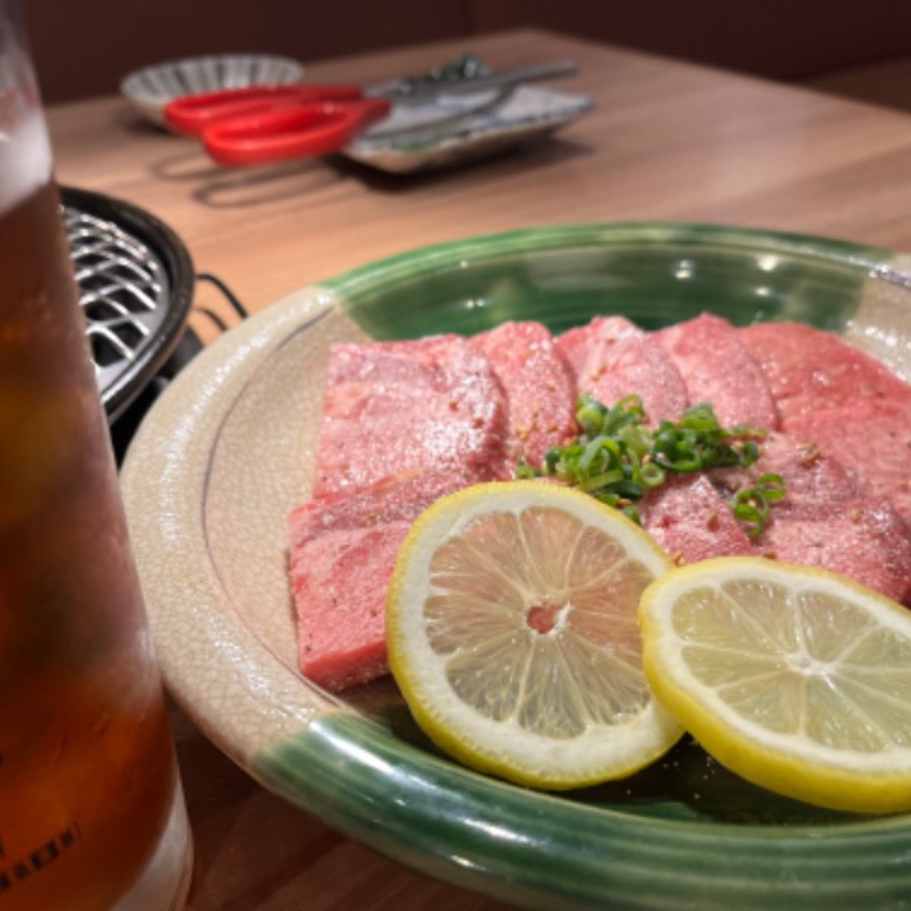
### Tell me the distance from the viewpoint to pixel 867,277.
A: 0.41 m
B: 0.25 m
A

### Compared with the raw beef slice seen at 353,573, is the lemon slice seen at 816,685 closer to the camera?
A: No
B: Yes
B

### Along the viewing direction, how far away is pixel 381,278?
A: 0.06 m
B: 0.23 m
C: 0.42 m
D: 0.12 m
C

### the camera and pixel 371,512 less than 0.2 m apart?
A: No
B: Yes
A

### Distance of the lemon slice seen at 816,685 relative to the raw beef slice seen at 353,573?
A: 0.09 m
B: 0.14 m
A

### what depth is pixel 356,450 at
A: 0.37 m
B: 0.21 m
A

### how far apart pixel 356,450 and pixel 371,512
0.03 m

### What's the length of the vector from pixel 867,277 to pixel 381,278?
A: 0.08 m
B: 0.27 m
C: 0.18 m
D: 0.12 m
D

